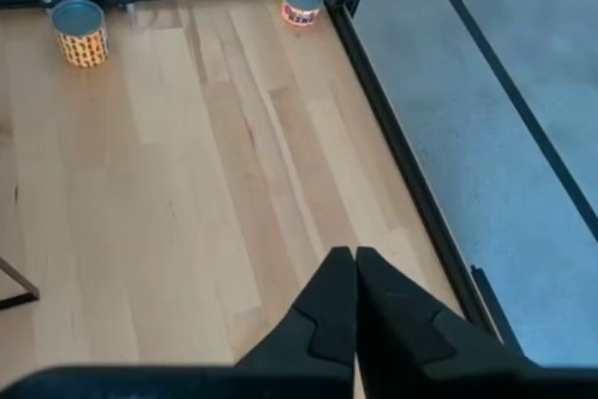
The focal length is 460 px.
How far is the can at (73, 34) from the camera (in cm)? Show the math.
True size ~ 6.3 cm
Opposite edges: (56, 39), (105, 26)
Apparent size = sqrt((105 - 56)**2 + (39 - 26)**2) = 51 px
Depth = focal length * true size / apparent size = 460 * 6.3 / 51 = 56.8 cm
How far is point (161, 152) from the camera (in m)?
0.589
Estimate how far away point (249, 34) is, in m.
0.710
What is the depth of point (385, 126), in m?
0.677
